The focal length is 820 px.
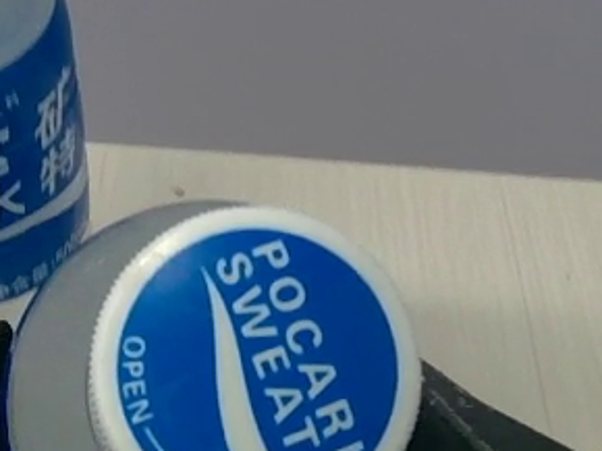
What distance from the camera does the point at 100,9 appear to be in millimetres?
448

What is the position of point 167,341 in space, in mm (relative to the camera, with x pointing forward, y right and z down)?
(93, -16, 13)

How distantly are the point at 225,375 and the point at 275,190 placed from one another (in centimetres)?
25.7

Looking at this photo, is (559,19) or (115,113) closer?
(559,19)

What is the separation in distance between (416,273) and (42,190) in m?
0.194

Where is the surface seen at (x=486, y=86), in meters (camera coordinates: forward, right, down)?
(0.501, 0.110, -0.083)

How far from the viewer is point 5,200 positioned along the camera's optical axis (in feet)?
0.534

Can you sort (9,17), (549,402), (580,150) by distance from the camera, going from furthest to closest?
(580,150) → (549,402) → (9,17)

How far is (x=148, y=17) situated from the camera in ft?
1.484

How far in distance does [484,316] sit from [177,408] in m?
0.252

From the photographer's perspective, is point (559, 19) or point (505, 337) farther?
point (559, 19)

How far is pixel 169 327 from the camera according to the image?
9.4cm

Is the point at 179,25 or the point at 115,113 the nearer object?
the point at 179,25

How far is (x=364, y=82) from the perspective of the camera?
49.7 centimetres

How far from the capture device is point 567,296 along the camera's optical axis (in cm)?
33.8

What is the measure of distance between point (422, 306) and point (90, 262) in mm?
212

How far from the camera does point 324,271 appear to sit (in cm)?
9.9

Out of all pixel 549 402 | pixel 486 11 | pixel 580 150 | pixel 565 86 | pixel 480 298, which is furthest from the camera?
pixel 580 150

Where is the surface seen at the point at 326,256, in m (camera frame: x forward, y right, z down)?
(0.100, 0.003, 0.004)

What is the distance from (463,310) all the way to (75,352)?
0.229 m

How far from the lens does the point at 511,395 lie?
307mm

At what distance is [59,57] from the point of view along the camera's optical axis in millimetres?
158
